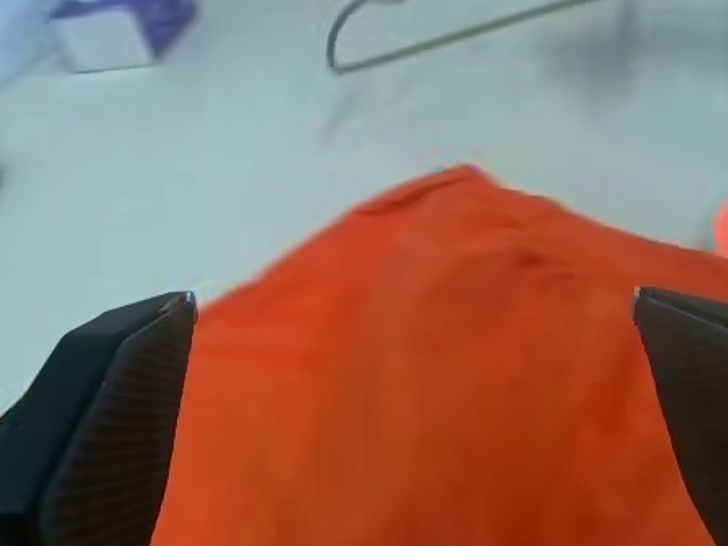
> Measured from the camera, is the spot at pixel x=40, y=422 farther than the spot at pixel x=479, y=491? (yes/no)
No.
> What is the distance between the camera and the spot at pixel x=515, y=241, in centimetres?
30 cm, roughly.
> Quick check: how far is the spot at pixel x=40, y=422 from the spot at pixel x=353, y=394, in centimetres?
Roughly 20 cm in a straight line.
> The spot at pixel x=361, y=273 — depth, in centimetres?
31 cm, roughly.
